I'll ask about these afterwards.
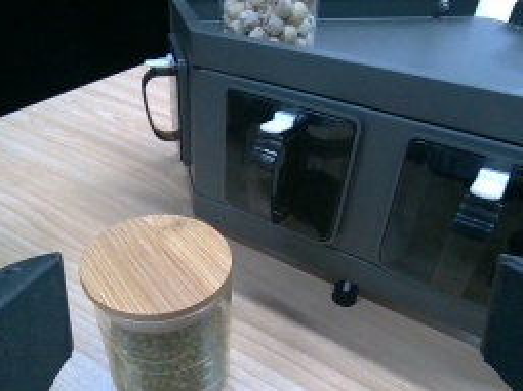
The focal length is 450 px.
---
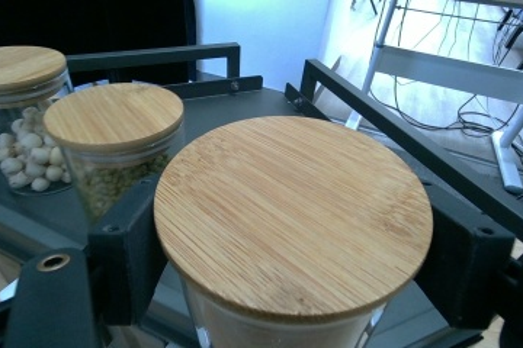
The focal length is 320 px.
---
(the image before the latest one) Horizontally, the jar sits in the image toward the left.
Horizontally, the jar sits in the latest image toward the left.
